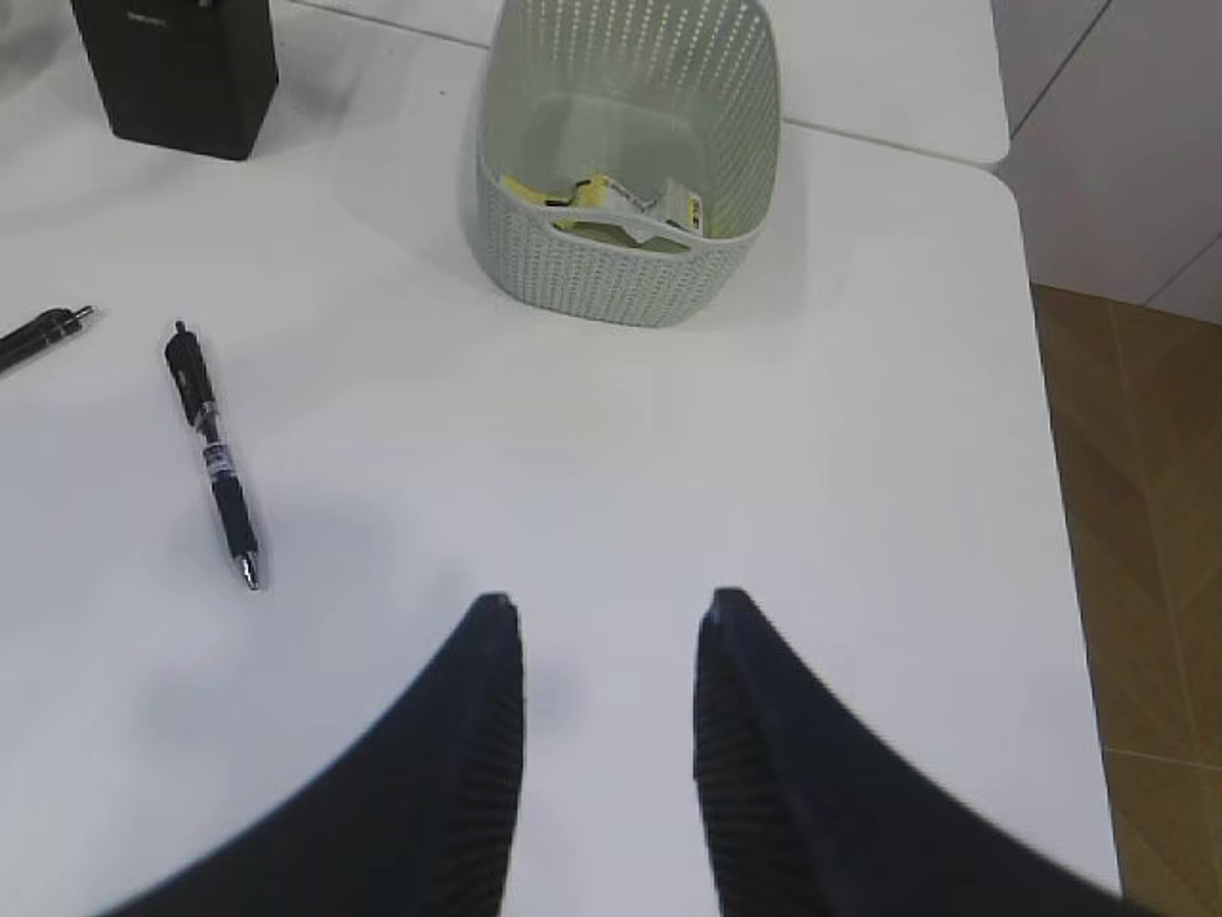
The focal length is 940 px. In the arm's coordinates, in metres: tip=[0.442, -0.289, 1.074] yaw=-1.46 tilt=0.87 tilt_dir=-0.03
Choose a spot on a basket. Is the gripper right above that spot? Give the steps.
Basket: pixel (627, 268)
Going straight down, the gripper lands at: (469, 784)
Offset right in the picture ≈ 0.062 m
Offset up in the picture ≈ 0.235 m
Picture right, in the arm's axes = (cos(yaw), sin(yaw)) = (cos(-1.46), sin(-1.46)) = (0.111, -0.994)
Picture up, in the arm's axes = (-sin(yaw), cos(yaw)) = (0.994, 0.111)
Move = offset right × picture right + offset up × picture up = 0.062 × (0.111, -0.994) + 0.235 × (0.994, 0.111) = (0.240, -0.036) m
Target = tip + move = (0.442, -0.289) + (0.240, -0.036) = (0.682, -0.325) m
Distance to move = √(0.240² + (-0.036)²) = 0.243 m
Lined up (within 0.02 m)? 0.243 ≥ 0.02, so no
